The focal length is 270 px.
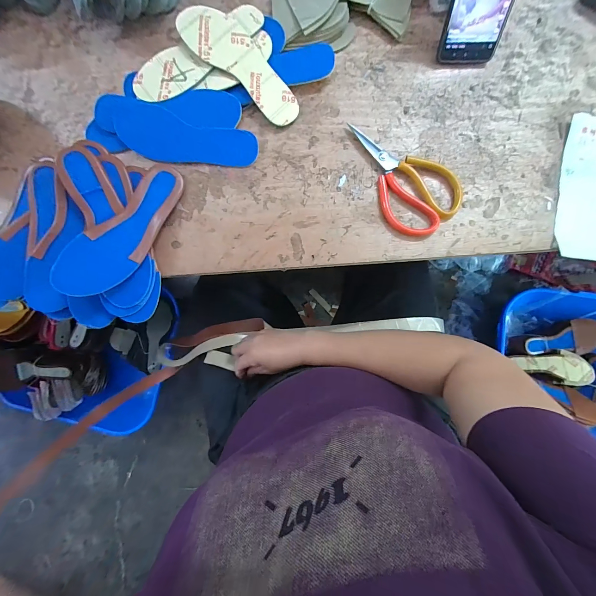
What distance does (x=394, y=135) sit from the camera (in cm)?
39.6

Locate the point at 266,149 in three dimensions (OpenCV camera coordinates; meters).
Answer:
(-0.047, -0.219, 0.403)

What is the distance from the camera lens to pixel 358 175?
391 mm

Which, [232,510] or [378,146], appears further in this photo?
[378,146]

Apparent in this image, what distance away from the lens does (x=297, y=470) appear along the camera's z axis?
0.20 metres

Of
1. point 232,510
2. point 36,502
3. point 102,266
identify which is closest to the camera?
point 232,510

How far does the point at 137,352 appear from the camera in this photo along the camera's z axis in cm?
93.6

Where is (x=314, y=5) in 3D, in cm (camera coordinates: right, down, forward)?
(2.4, -43.0, 40.0)

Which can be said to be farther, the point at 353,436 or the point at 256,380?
the point at 256,380

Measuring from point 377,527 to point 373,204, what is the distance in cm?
35.4

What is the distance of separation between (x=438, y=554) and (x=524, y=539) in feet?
0.15

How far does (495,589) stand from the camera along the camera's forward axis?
0.13 metres

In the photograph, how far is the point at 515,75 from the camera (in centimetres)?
39.6

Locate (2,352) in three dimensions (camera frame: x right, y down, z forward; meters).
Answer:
(-0.940, 0.174, 0.867)

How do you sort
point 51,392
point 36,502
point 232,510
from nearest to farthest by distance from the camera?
point 232,510, point 51,392, point 36,502

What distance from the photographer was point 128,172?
0.38m

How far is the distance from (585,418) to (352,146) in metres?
0.99

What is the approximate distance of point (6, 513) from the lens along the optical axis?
1071 millimetres

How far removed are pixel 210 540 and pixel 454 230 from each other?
41.7cm

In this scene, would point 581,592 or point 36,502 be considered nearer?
point 581,592

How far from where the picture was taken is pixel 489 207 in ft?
1.22

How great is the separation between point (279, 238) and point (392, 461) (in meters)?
0.29

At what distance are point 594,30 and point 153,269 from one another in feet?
2.37
